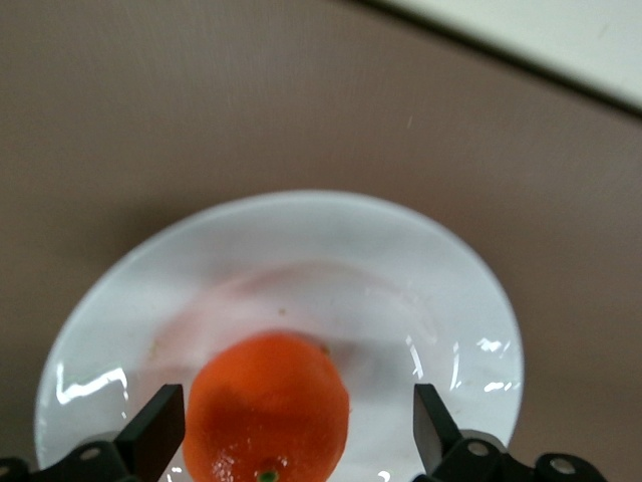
(1) Is a plate in the frame? Format: JSON
Solution: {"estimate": true}
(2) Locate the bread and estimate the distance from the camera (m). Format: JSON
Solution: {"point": null, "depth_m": null}
(3) So which is further, the spot at pixel (299, 114) or the orange? Format: JSON
Solution: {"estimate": "spot at pixel (299, 114)"}
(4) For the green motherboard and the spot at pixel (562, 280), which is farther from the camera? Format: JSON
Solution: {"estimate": null}
